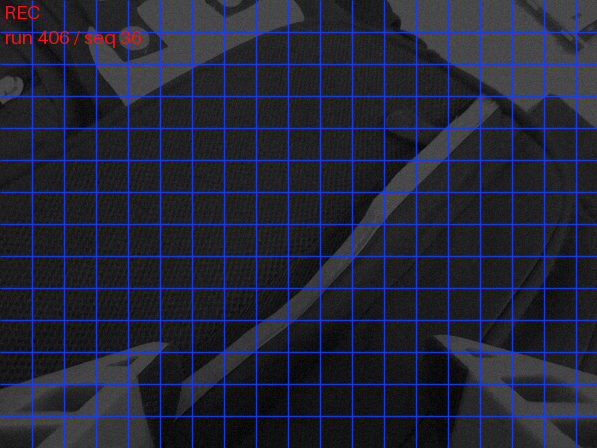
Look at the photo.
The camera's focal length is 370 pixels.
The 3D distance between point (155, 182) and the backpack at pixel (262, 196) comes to 41 mm.
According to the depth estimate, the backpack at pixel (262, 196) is 145 mm from the camera.
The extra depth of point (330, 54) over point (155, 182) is 38 mm.
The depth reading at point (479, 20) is 350 mm.
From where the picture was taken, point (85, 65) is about 171 mm away.
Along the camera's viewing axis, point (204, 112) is 156 mm out.
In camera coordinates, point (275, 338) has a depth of 120 mm.
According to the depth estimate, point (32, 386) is 69 mm from the camera.
